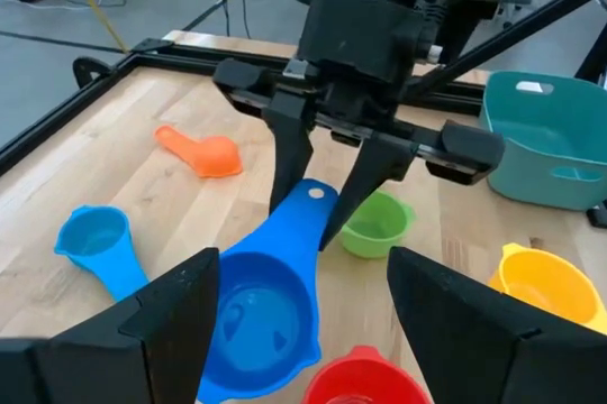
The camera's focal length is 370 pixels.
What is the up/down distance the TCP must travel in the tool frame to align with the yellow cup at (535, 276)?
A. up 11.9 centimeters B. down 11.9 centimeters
B
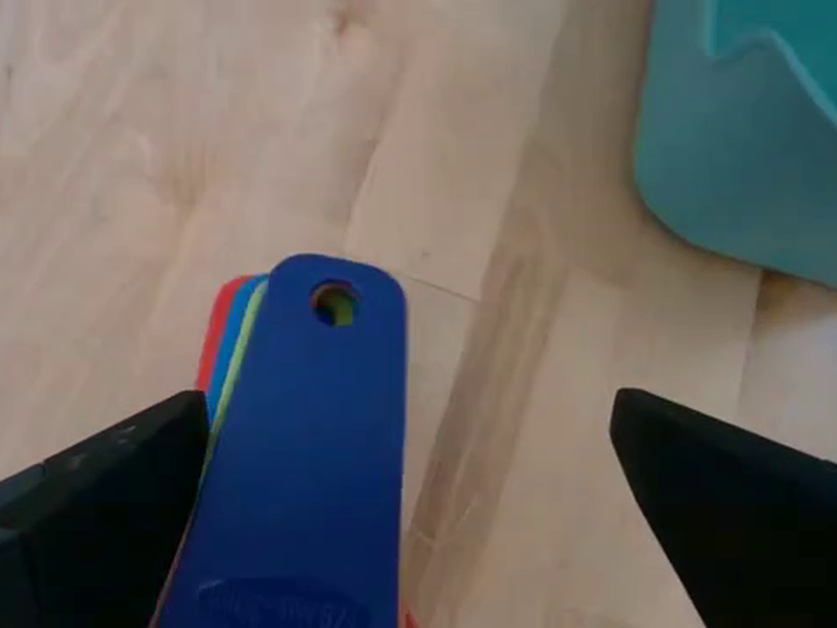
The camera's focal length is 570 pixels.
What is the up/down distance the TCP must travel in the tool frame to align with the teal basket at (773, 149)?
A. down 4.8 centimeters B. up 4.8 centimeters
B
